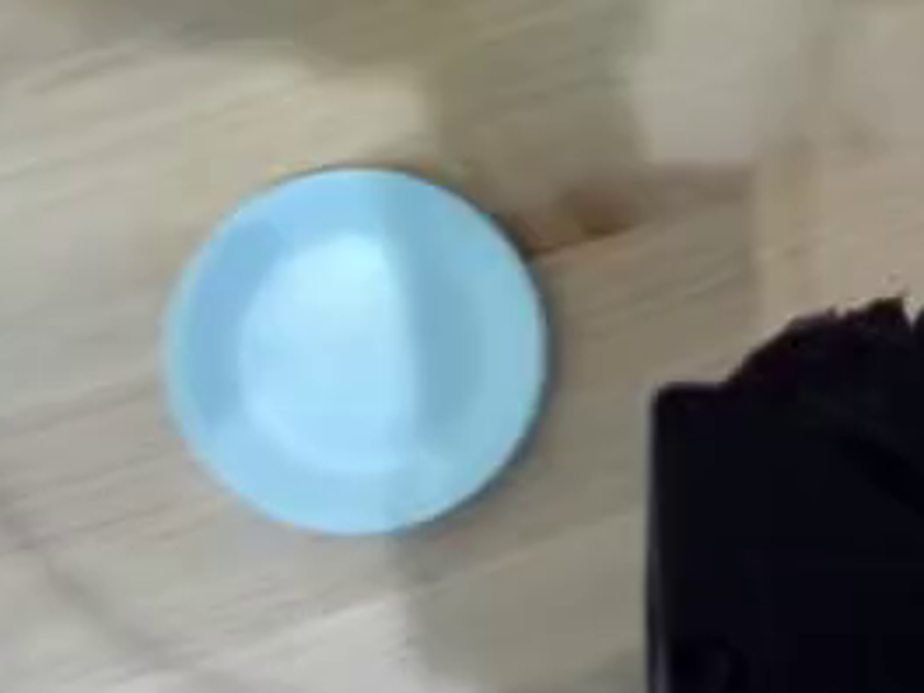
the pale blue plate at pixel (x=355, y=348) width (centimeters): 11.8
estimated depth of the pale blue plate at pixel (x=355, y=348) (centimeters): 40.2
